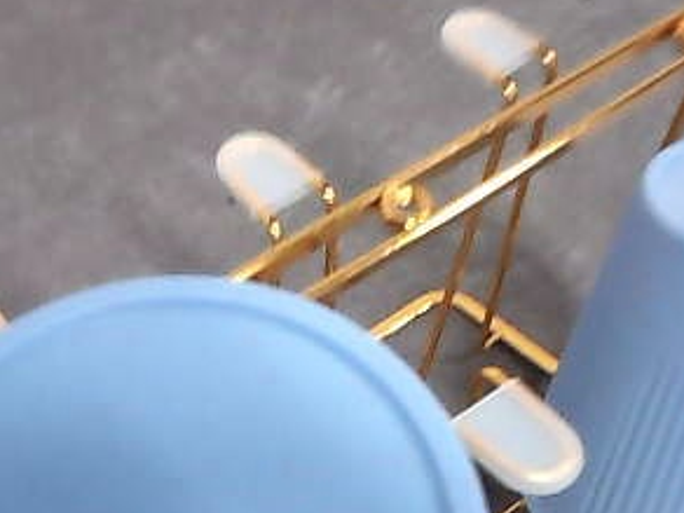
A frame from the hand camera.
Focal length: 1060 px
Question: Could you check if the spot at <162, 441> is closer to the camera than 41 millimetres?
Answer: no

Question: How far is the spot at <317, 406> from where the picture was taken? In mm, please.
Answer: 97 millimetres

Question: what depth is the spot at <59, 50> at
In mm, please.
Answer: 525 millimetres

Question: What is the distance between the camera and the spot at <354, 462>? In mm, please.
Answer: 94 millimetres

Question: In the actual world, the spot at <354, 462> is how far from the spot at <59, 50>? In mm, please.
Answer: 469 millimetres

